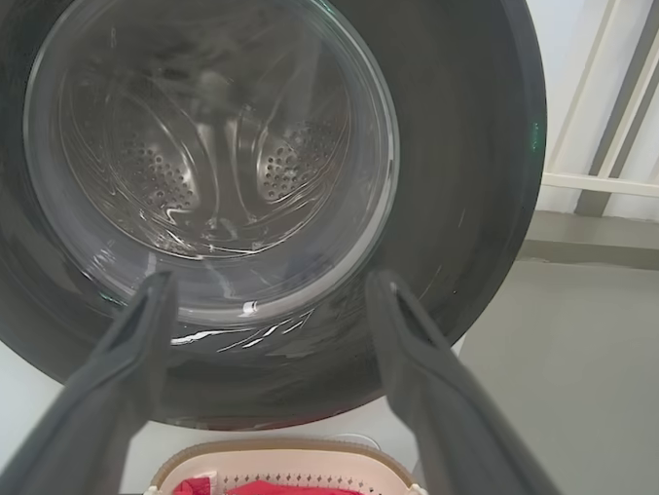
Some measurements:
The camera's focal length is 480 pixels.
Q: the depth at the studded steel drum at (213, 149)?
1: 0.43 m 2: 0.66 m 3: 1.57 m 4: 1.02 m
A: 1
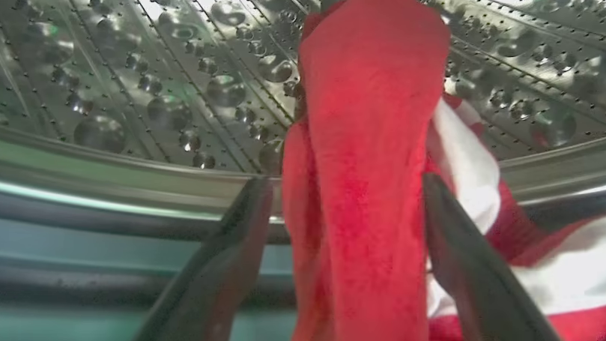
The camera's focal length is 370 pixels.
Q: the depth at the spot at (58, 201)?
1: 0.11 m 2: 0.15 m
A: 2
